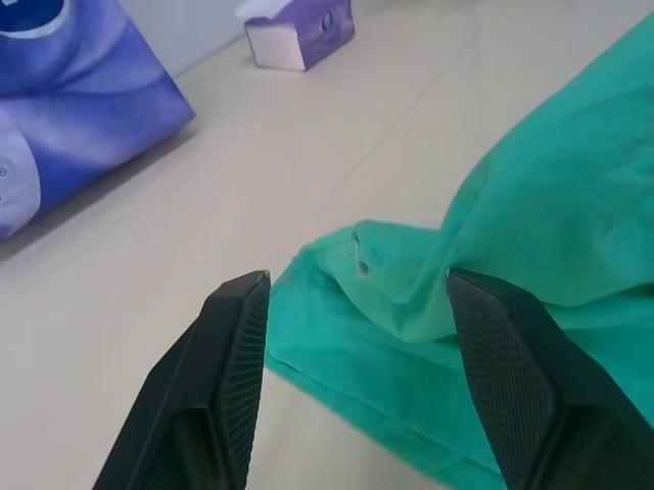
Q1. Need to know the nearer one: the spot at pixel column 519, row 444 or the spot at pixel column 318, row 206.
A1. The spot at pixel column 519, row 444

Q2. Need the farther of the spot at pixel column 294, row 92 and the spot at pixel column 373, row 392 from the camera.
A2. The spot at pixel column 294, row 92

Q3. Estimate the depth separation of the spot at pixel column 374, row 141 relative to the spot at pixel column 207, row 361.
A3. 278 mm

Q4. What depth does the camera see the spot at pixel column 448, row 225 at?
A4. 107 mm

